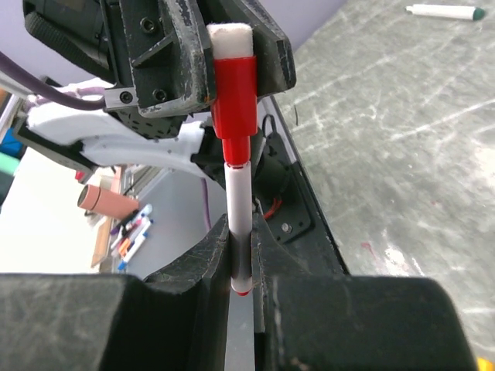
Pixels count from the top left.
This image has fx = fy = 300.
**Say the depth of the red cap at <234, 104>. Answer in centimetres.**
It's roughly 8.4 cm from the lens.

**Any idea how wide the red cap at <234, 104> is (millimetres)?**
Close to 13 mm.

